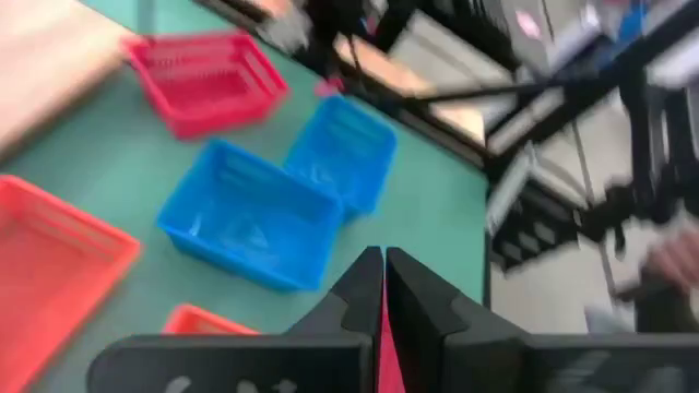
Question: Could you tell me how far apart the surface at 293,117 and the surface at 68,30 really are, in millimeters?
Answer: 263 mm

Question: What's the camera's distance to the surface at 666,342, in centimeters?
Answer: 3.5 cm

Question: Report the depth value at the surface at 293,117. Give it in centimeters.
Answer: 49.5 cm

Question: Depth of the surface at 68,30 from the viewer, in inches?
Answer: 15.0 in

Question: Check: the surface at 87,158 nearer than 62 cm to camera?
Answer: Yes

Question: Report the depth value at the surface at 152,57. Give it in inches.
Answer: 15.8 in

